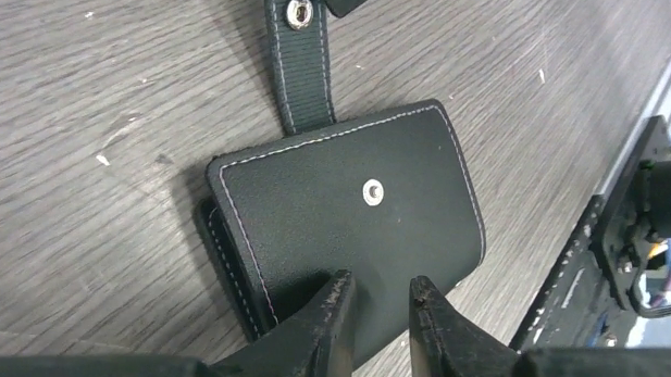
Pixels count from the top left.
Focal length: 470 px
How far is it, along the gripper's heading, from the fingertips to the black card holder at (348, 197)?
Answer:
2.4 centimetres
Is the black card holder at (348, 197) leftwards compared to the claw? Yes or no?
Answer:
yes
